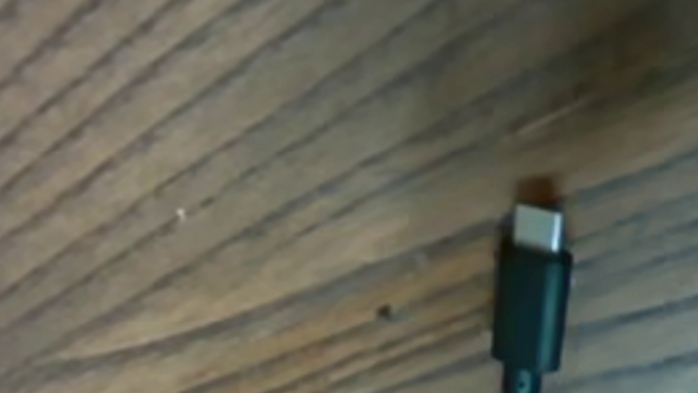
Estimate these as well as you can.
- Does the gap between the lens and pixel column 128, row 256 exceed 24 centimeters?
- No
- What's the camera depth reading for pixel column 163, row 152? Answer in centimetres. No need to be exact.
- Pixel column 163, row 152 sits about 16 centimeters away.
- What is the distance between the camera and pixel column 287, row 144? Answer in centimetres. No need to be exact.
- Depth: 15 centimeters.
- distance pixel column 407, row 290 and pixel column 221, row 91
Answer in centimetres. No need to be exact.
- Looks like 5 centimeters.
- Depth estimate for pixel column 370, row 83, please. Answer in centimetres. No need to be exact.
- Close to 14 centimeters.
- Camera distance of pixel column 221, row 91? Answer in centimetres. No need to be exact.
- That's 15 centimeters.
- Depth estimate for pixel column 128, row 150, please. Answer in centimetres. No need to be exact.
- Depth: 16 centimeters.
- Looking at this photo, what's the depth of pixel column 407, row 290? Answer in centimetres. No need to be exact.
- Pixel column 407, row 290 sits about 15 centimeters away.
